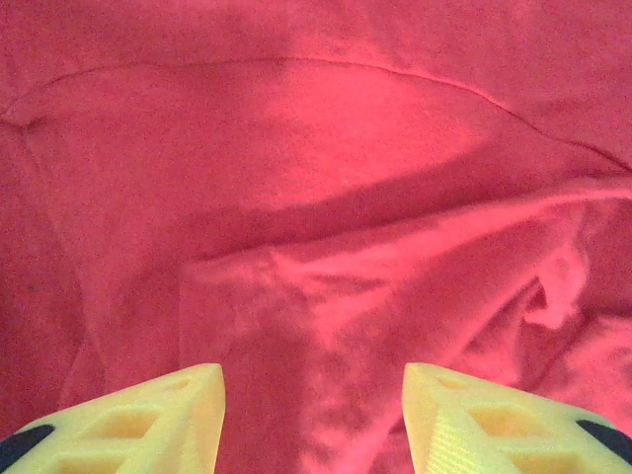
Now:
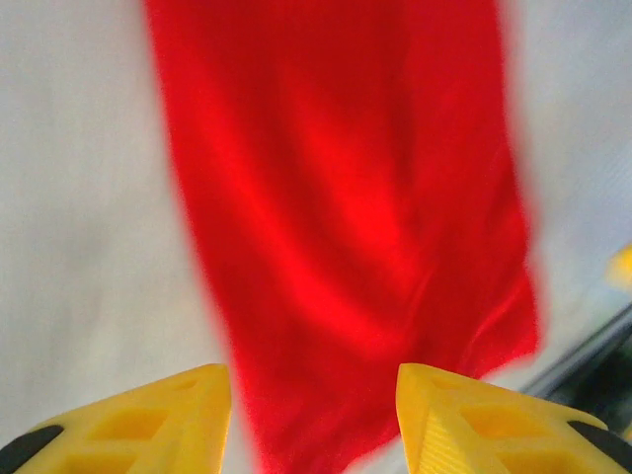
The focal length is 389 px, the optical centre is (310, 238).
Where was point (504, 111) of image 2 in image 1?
out of view
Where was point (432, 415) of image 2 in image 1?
on the gripper
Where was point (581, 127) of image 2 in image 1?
out of view
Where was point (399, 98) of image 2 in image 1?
out of view
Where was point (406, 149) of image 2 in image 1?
out of view
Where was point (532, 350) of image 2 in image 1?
out of view
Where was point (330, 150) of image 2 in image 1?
out of view
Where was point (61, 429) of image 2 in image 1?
on the gripper
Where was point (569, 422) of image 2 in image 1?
on the gripper
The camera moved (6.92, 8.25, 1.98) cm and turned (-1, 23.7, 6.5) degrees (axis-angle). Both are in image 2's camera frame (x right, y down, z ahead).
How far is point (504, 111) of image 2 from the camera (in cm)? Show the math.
In image 1: out of view, so can't triangulate
Estimated depth ≈ 27.3 cm
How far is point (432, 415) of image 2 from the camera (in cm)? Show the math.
In image 1: it moves with the camera, so can't triangulate
Estimated depth ≈ 6.8 cm
